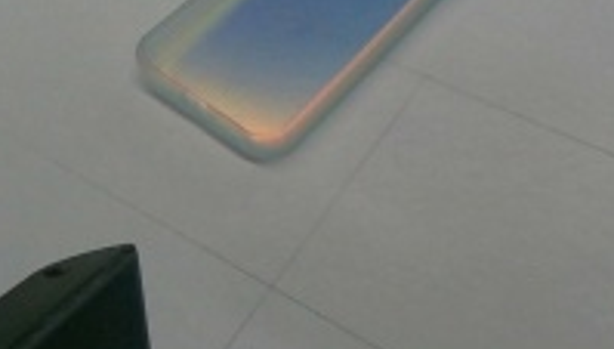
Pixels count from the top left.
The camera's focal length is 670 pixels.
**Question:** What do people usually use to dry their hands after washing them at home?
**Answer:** A towel

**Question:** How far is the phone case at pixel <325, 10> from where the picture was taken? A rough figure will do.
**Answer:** 26 cm

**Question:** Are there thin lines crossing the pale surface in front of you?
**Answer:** Yes, thin darker lines cross the surface.

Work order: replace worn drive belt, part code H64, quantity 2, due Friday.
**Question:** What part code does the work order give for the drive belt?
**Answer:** H64

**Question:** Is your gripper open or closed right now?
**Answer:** I can't tell, because only one dark part of the gripper is in view.

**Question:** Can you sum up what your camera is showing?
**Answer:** A rounded, translucent-edged item that looks like a phone or phone case, with blue and orange tones, lies on a pale grey surface crossed by thin lines, with a dark gripper part at the lower left.

